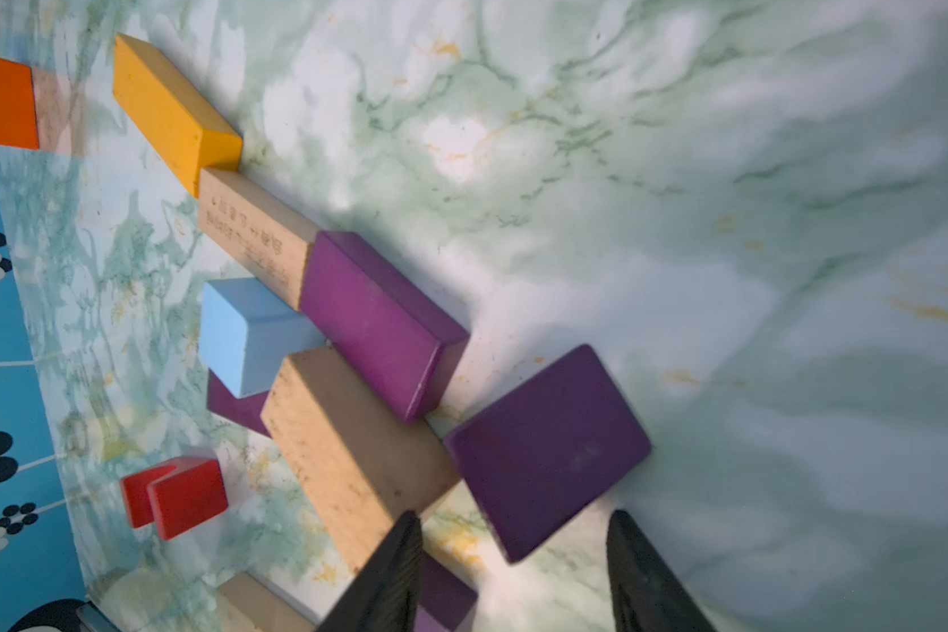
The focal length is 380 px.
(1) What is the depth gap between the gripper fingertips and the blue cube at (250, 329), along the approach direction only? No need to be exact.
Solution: about 5 cm
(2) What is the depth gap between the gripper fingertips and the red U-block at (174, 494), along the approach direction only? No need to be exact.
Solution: about 7 cm
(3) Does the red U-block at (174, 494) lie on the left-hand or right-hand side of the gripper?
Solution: left
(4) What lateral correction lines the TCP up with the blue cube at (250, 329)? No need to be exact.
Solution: left: 8 cm
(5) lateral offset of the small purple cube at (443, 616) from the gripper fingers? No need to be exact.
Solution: left: 2 cm
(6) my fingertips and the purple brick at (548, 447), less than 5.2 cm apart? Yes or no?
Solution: yes
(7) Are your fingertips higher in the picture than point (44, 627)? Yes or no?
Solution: yes
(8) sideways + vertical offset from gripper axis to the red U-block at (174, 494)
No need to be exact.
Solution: left: 17 cm, down: 8 cm
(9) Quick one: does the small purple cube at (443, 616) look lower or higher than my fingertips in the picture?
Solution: lower
